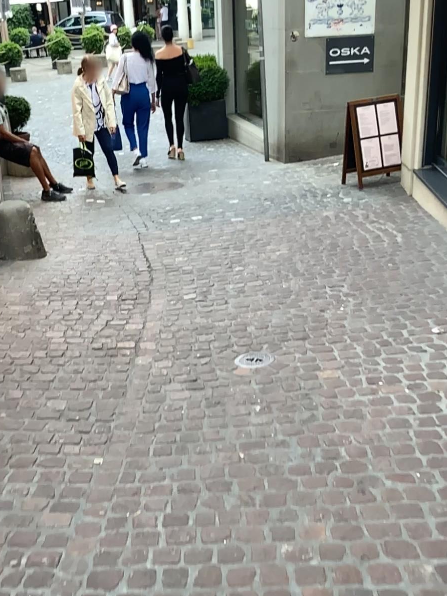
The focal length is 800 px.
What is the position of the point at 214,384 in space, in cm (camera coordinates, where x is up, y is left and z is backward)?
(-41, 4, -380)

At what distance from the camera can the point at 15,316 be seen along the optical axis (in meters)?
4.82

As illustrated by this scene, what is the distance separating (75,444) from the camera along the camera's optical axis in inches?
129

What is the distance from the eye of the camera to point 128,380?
3895 mm

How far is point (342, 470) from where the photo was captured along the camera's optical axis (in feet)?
9.72

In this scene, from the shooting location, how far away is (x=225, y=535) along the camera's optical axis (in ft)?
8.55

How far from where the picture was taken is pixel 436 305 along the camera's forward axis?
465 cm

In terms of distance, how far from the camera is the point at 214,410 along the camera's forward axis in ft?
11.6

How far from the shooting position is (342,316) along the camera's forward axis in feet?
15.0

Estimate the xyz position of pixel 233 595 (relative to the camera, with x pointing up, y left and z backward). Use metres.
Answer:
(-0.87, -0.03, -2.30)

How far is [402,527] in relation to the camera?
102 inches

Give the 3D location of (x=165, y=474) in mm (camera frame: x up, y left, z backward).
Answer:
(-673, 221, -3010)
